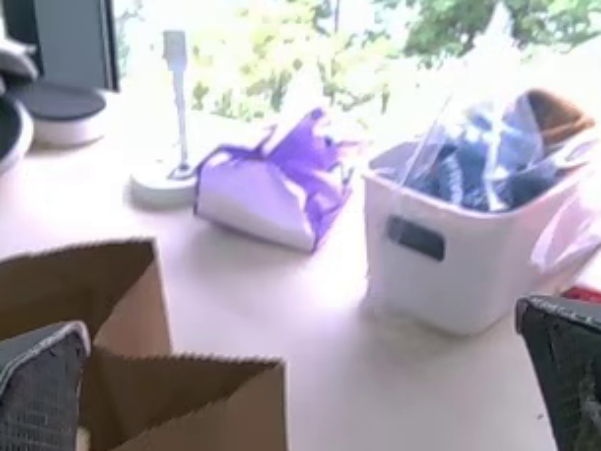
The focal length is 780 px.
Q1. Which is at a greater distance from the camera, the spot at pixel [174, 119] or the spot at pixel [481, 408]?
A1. The spot at pixel [174, 119] is further.

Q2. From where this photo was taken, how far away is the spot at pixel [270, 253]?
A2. I'd estimate 53.1 centimeters.

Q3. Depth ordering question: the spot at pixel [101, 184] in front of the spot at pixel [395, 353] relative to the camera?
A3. no

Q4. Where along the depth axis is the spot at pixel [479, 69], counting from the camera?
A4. I'd say 48.6 centimeters.

